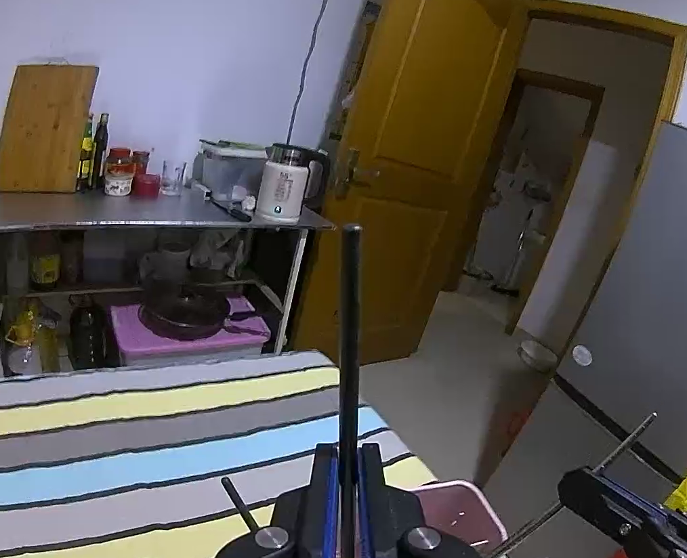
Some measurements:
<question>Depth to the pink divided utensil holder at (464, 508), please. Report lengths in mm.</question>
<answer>Around 273 millimetres.</answer>
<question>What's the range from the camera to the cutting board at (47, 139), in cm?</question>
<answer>Around 106.3 centimetres.</answer>
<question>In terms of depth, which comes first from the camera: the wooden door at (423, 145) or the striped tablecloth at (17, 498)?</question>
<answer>The striped tablecloth.</answer>
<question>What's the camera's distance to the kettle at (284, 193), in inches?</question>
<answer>Around 49.4 inches.</answer>
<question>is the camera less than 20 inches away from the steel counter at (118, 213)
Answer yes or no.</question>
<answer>No.</answer>
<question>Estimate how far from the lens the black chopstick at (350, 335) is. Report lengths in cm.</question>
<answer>Around 9.3 centimetres.</answer>
